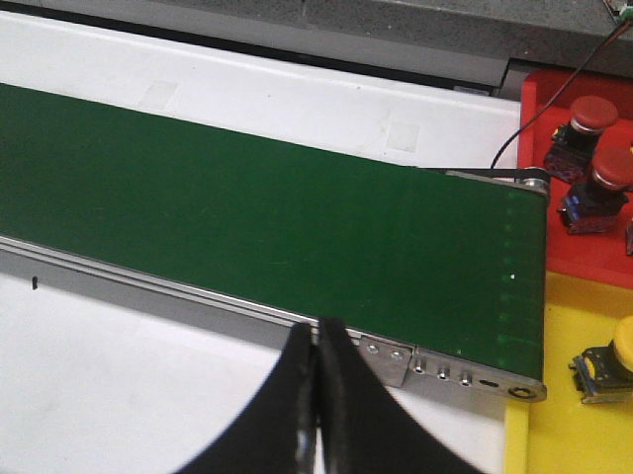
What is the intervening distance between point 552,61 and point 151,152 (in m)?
0.389

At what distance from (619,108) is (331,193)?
0.341 meters

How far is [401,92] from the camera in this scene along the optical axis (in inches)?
21.64

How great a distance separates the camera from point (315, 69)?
0.577 metres

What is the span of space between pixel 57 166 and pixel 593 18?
1.639 feet

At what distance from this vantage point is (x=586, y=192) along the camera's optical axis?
0.404m

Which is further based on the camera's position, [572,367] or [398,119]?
[398,119]

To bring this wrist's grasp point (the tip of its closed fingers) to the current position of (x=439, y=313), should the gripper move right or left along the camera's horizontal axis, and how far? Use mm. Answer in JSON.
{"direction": "right", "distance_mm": 79}

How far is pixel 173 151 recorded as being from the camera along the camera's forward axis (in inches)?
15.90

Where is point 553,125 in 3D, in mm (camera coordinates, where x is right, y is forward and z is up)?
(250, 511, 104)

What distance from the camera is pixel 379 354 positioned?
0.313 meters

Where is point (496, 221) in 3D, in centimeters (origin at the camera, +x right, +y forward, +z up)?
(13.3, 35.7, 0.3)

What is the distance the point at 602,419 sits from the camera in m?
0.340

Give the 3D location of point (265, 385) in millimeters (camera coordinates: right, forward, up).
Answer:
(-8, 84, -27)

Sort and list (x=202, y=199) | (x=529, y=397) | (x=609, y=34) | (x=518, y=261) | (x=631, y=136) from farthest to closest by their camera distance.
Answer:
1. (x=631, y=136)
2. (x=609, y=34)
3. (x=202, y=199)
4. (x=518, y=261)
5. (x=529, y=397)

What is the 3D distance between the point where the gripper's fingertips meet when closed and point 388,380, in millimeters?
251

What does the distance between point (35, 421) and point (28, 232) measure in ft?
0.442

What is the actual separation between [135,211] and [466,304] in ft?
0.811

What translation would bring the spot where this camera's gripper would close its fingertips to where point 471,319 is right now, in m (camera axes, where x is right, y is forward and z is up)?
(0.098, 0.196, -0.028)

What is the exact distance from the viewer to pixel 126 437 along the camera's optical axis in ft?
1.118

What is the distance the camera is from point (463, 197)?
37.0cm

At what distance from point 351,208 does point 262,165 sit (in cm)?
8.3

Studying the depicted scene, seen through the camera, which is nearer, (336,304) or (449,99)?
(336,304)

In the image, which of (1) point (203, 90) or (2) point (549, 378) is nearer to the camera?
(2) point (549, 378)

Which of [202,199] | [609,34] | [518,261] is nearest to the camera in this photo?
[518,261]

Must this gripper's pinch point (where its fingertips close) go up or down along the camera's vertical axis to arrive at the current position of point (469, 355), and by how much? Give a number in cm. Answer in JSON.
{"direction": "down", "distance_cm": 4.8}

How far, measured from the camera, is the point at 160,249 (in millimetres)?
347
